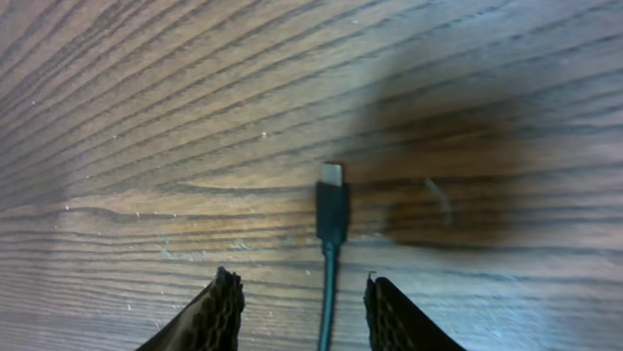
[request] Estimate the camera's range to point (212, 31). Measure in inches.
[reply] 4.8 inches.
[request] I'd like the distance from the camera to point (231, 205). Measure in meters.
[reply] 0.136 meters.
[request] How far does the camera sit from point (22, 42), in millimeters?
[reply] 164 millimeters.
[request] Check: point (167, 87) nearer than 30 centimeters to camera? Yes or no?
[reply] Yes.
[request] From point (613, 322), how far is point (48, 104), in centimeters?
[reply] 24.9 centimeters.
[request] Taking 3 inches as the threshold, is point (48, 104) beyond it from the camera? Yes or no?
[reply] Yes.
